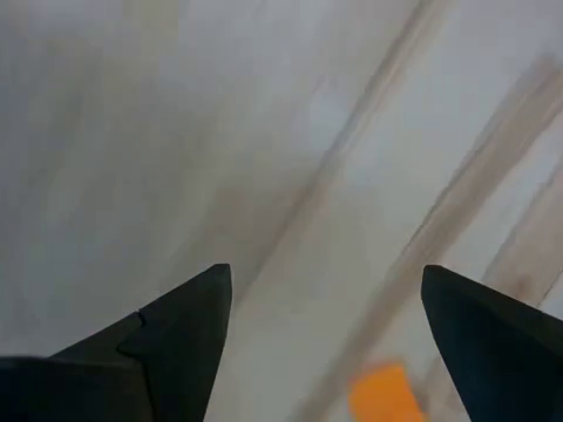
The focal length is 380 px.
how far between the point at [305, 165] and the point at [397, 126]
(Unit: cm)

Just about 4.4 centimeters.

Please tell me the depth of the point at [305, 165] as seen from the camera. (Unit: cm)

16.1 centimeters from the camera.

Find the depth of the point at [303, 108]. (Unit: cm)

The point at [303, 108] sits about 15.6 centimeters away.

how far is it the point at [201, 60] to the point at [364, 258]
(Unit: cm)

Best guess: 10.8 centimeters.

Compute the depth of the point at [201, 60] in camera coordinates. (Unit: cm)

That's 14.7 centimeters.

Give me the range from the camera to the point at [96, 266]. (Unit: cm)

Depth: 15.6 centimeters.

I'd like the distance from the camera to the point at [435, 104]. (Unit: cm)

The depth is 16.4 centimeters.

